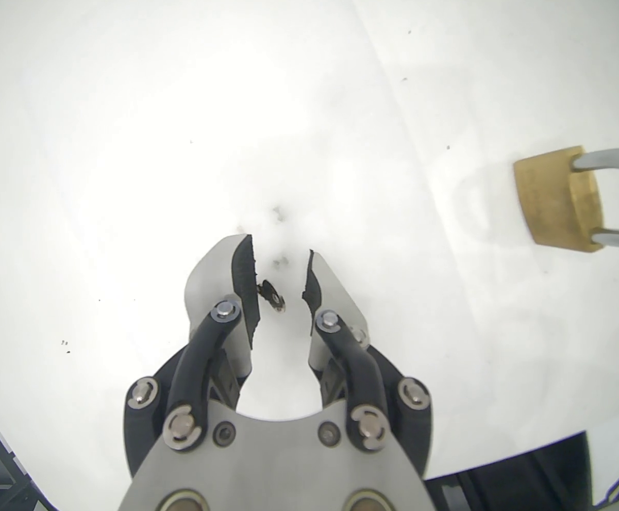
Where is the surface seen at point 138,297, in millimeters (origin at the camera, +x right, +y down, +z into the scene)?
(-117, 29, 157)

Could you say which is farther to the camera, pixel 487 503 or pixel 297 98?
pixel 487 503

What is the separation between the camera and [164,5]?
0.414 ft

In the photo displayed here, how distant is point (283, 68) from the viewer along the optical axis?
131 mm

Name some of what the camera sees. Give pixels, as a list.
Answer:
- silver shackle (609,159)

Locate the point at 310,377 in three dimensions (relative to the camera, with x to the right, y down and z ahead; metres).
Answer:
(0.000, 0.080, 0.159)

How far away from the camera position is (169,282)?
6.07 inches

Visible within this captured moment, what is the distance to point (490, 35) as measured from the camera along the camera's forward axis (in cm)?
12.4

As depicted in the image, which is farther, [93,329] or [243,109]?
[93,329]

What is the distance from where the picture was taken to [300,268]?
0.148m

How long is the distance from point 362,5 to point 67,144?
7.70 inches

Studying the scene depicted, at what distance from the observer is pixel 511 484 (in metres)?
0.424

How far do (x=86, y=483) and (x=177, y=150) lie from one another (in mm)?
318

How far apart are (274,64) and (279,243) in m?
0.098

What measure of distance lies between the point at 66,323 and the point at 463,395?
0.933ft

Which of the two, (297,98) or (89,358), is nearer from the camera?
(297,98)

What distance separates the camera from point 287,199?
142 mm

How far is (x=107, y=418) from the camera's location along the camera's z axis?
0.176m
